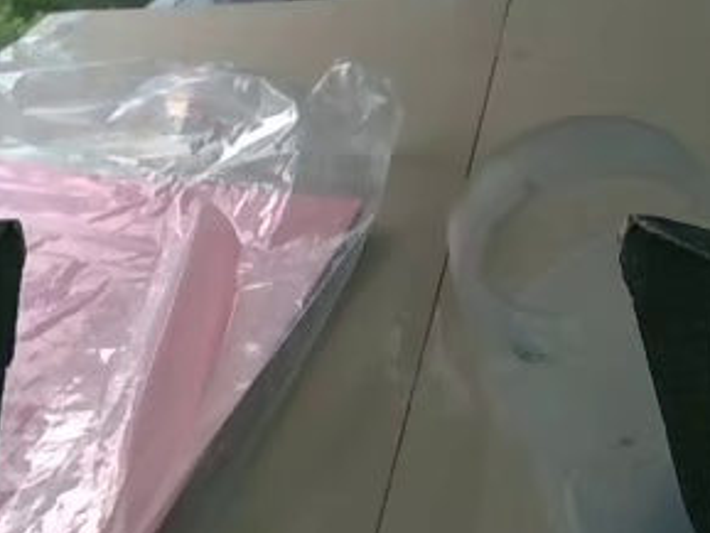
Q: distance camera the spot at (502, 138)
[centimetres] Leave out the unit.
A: 50.2
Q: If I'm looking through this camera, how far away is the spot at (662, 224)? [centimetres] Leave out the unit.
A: 10.4
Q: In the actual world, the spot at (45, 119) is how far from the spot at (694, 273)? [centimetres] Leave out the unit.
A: 46.2
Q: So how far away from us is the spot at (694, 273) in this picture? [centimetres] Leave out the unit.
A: 9.3
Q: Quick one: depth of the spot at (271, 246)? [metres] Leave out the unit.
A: 0.431
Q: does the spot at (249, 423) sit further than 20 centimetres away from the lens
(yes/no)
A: yes
